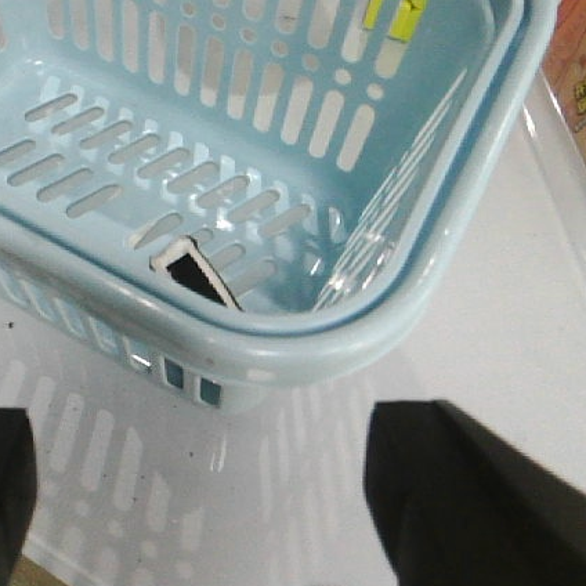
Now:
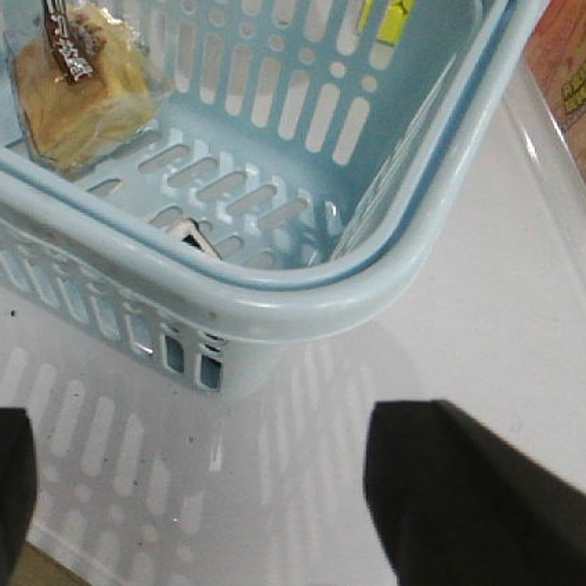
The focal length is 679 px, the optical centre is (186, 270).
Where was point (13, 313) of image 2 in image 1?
[10, 324]
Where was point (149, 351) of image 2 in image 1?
[148, 365]
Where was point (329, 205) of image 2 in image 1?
[333, 212]
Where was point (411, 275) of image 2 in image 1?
[415, 317]
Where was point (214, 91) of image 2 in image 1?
[215, 94]
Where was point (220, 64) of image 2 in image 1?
[221, 67]
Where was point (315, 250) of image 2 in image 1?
[318, 259]
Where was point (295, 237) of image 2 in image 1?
[297, 244]
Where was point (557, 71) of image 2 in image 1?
[570, 69]
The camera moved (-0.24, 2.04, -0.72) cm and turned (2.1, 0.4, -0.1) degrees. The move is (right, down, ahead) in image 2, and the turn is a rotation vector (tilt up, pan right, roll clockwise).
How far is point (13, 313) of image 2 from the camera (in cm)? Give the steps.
Match in image 1: (10, 324)
Lens distortion: small
With the camera's turn undone = (10, 324) rotated by (-2.1, -0.4, 0.1) degrees = (4, 349)
Parallax in y = 349 - 313 = 36 px
Pixels from centre = 349 - 270 = 79 px
Depth = (focal length × move down - pixels from centre × move ahead) / parallax = (679 × 2.04 - 79 × (-0.72)) / 36 = (1385.16 - (-56.88)) / 36 = 1442.04 / 36 = 40.1 cm
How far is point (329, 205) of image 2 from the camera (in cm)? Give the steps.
Match in image 1: (333, 212)
Lens distortion: small
With the camera's turn undone = (333, 212) rotated by (-2.1, -0.4, 0.1) degrees = (328, 237)
Parallax in y = 237 - 205 = 32 px
Pixels from centre = 237 - 270 = -33 px
Depth = (focal length × move down - pixels from centre × move ahead) / parallax = (679 × 2.04 - (-33) × (-0.72)) / 32 = (1385.16 - 23.76) / 32 = 1361.4 / 32 = 42.5 cm
